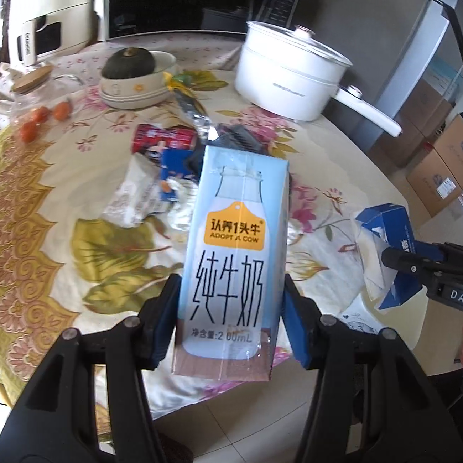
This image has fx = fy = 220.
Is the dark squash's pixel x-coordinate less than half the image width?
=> yes
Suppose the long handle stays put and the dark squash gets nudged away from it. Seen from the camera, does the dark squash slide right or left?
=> left
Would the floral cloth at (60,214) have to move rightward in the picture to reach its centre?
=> yes
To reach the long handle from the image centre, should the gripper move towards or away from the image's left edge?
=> away from
